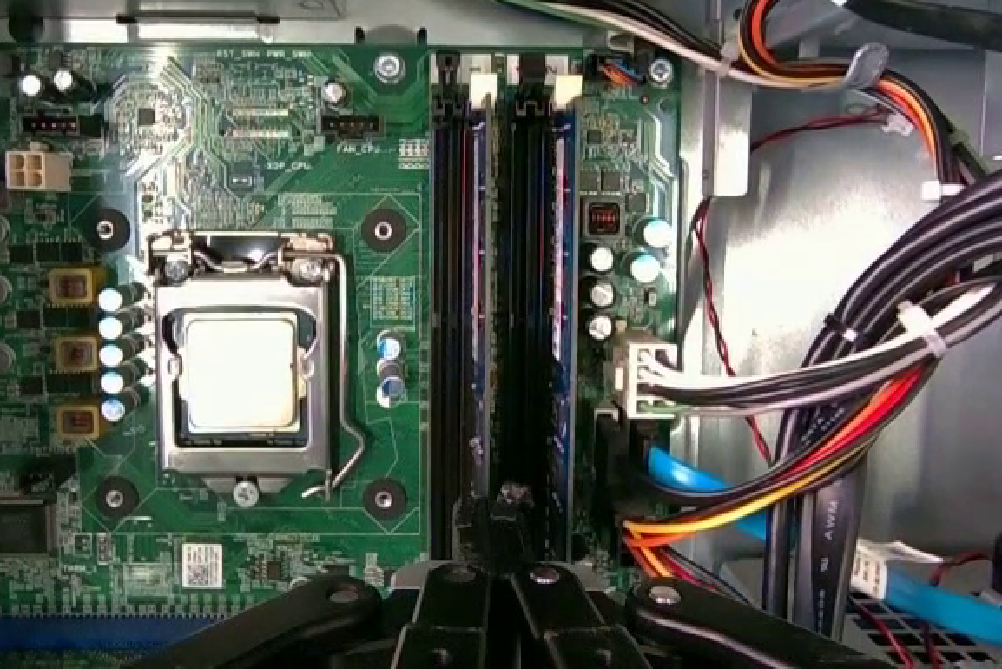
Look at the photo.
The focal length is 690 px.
A gripper closing on the processor socket needs an opening of about 0.048 m.
The image puts the green motherboard at a depth of 0.186 m.
In the real scene, the processor socket @ x=247, y=372 and the green motherboard @ x=237, y=165 are separated by 0.056 m, point to point.
